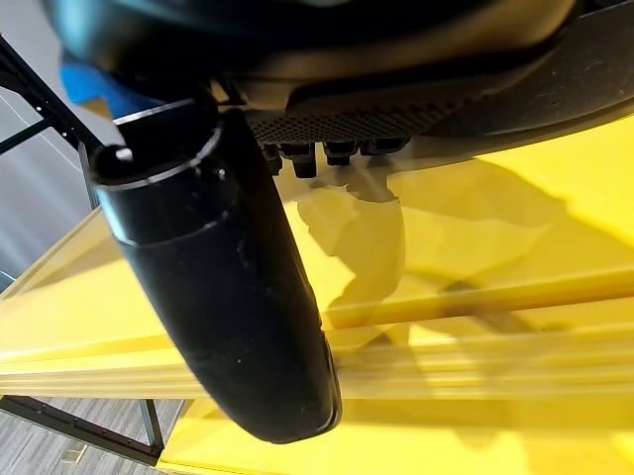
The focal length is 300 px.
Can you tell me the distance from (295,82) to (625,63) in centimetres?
13.6

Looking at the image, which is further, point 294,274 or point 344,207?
point 344,207

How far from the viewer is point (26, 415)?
0.536 meters

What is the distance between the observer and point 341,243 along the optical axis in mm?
129

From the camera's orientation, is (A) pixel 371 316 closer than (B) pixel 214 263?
No

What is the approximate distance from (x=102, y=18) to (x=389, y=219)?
0.109m

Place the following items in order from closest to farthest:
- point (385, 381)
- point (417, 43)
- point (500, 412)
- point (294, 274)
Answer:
point (417, 43) < point (294, 274) < point (385, 381) < point (500, 412)

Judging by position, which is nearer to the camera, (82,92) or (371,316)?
(82,92)

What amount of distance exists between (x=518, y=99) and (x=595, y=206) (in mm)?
56

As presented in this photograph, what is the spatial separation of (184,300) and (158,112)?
0.118ft

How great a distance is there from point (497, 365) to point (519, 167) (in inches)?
3.25

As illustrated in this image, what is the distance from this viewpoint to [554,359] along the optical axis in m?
0.081

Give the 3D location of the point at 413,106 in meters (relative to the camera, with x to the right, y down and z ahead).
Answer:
(0.021, -0.030, 0.065)

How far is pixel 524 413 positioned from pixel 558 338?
0.292 feet

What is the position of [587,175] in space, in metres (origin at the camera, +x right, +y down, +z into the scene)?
(0.099, -0.026, 0.109)

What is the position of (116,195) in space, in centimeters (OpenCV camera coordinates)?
(-3.4, -0.9, 5.0)

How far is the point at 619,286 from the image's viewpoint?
3.28 inches

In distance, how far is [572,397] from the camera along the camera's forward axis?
0.277 ft

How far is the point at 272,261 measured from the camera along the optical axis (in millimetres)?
64

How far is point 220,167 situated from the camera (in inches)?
2.04

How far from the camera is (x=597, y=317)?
0.259 ft

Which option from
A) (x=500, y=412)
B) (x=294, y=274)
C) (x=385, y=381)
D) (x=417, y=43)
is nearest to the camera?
(x=417, y=43)

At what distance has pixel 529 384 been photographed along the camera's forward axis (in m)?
0.086
